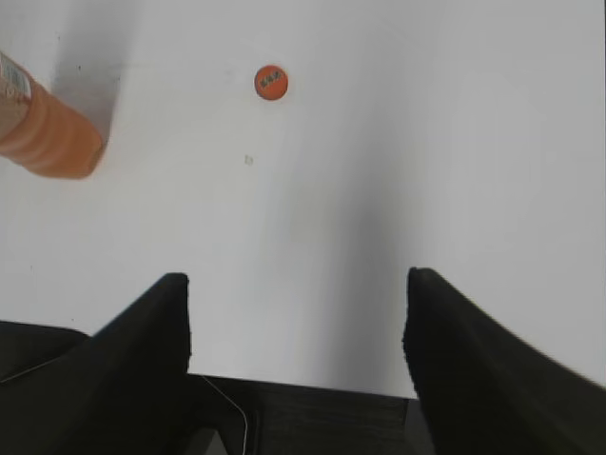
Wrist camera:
[INFO] point (354, 260) observed depth: 41.0 cm
[INFO] lens-to-point (350, 48) distance: 43.4 cm
[INFO] point (296, 155) z-depth: 41.9 cm
[INFO] point (534, 432) depth (from camera): 6.2 cm
[INFO] camera depth of point (211, 168): 41.5 cm
[INFO] depth to point (492, 47): 43.9 cm
[INFO] measured depth of point (460, 148): 42.6 cm
